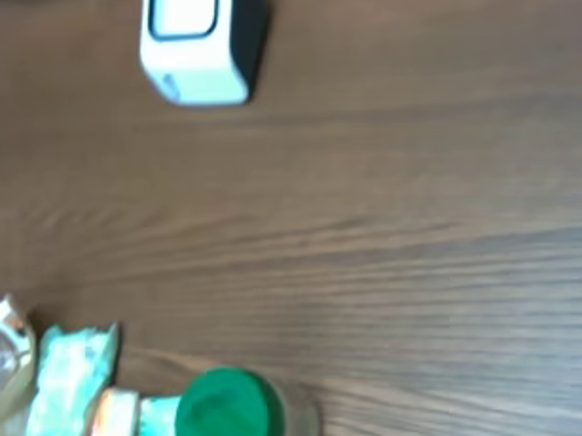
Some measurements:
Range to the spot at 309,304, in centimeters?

46.2 centimeters

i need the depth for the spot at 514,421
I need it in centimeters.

37.2 centimeters

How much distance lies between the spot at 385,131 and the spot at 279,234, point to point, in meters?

0.116 meters

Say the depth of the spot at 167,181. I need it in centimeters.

56.6 centimeters

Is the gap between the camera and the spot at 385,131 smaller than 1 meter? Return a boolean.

true

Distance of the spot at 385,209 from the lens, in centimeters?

46.3 centimeters

